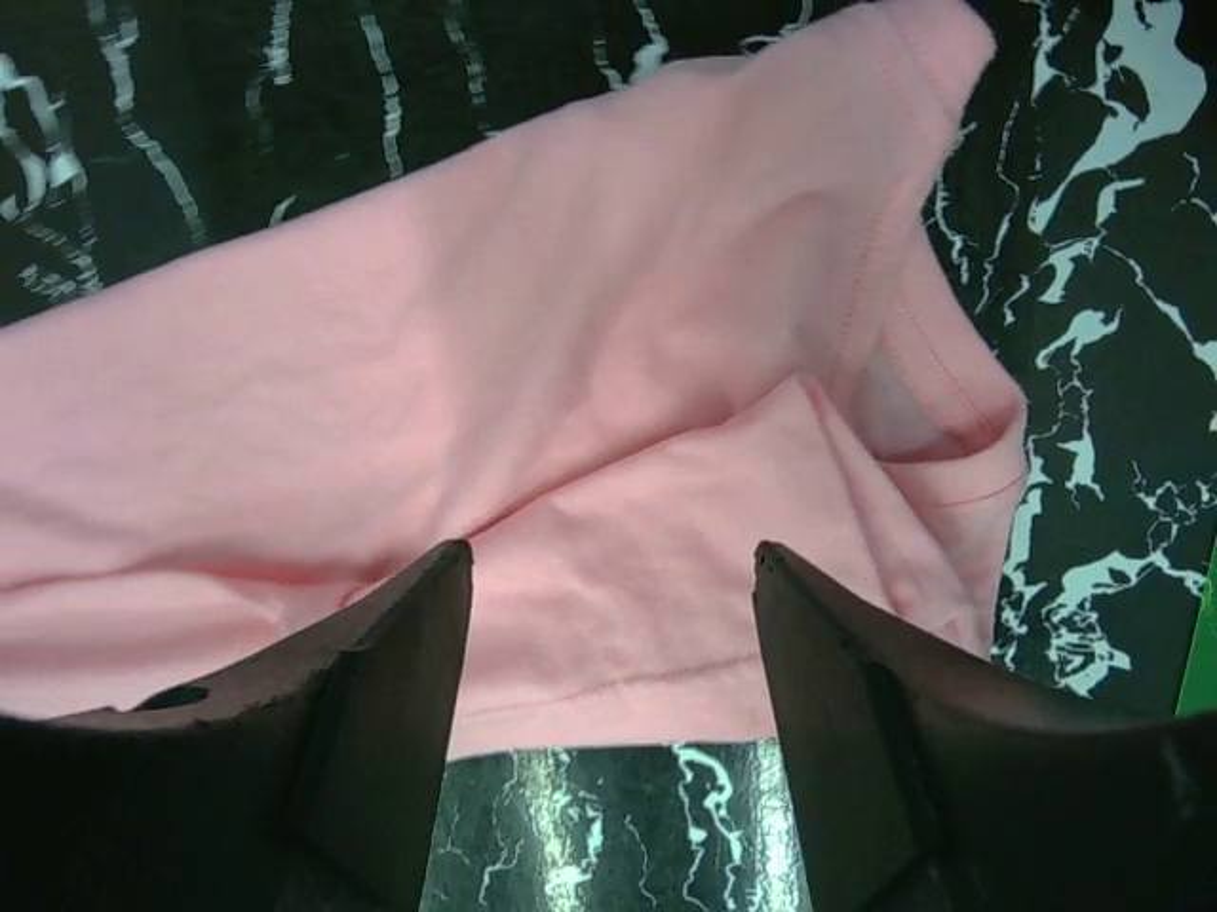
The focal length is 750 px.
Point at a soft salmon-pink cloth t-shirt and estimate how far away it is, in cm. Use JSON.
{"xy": [649, 337], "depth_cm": 20.6}
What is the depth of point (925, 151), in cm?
18.3
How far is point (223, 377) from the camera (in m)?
0.24
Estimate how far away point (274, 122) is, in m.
0.21
